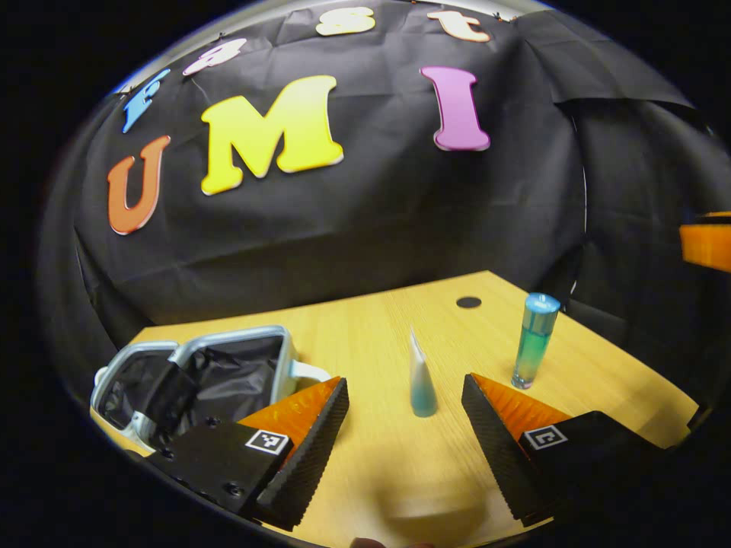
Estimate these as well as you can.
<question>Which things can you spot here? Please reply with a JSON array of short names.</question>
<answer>["wooden table", "black cloth backdrop", "colourful letters", "light-framed container with dark lining", "pointed white-and-teal object", "clear and teal cylinder", "gripper fingers"]</answer>
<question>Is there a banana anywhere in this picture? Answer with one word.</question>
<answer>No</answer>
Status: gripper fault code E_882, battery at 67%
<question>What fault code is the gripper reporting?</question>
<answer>The gripper is reporting fault code E_882.</answer>
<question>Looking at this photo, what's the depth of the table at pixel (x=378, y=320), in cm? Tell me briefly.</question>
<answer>Roughly 47.6 centimeters from the viewpoint.</answer>
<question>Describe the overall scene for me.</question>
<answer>A two-fingered gripper with black and orange parts reaches over a light wooden table. A pointed object, a teal cylinder and an open container with a dark lining sit on the table. Behind it all hangs a black cloth decorated with colourful letters.</answer>
